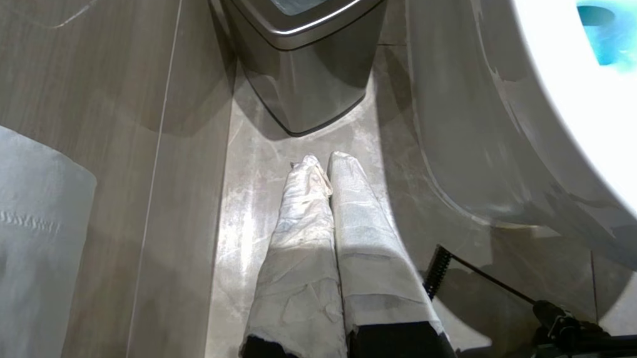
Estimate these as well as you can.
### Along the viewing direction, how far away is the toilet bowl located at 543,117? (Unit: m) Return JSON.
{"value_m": 0.297}

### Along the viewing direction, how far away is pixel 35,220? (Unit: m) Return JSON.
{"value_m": 0.116}

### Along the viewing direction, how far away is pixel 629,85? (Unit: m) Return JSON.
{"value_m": 0.485}

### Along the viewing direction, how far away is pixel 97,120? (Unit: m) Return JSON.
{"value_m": 0.317}

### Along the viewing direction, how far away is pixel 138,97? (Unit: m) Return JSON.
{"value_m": 0.384}

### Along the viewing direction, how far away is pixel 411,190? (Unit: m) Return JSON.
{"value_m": 0.720}

